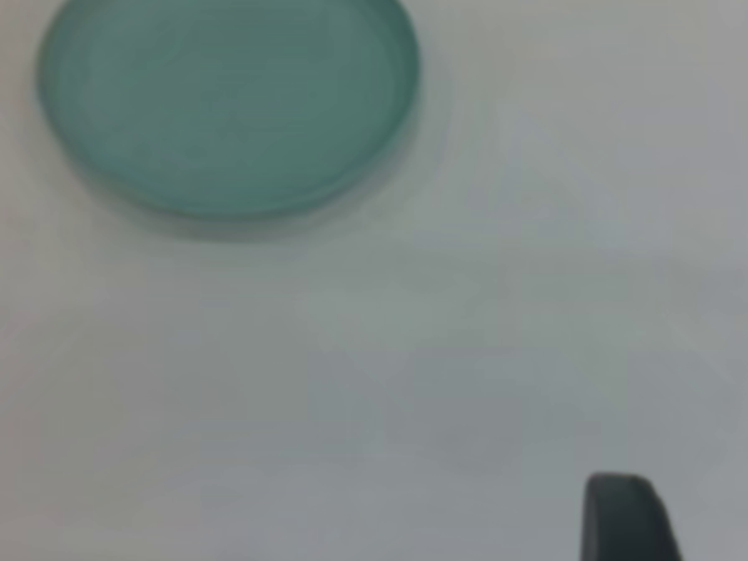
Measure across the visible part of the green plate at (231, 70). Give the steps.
Real size ≈ 20.1 cm
Opposite edges: (39, 75), (418, 75)
Size in the image = 418 - 39 = 379 px
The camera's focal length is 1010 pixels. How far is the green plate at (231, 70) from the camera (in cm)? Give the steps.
Distance = focal length · real size / size in the image = 1010 · 20.1 / 379 = 53.6 cm
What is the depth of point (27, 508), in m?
0.435
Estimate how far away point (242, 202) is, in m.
0.514
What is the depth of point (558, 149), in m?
0.551
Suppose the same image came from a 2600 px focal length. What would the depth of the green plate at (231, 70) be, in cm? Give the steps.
Distance = focal length · real size / size in the image = 2600 · 20.1 / 379 = 137.9 cm
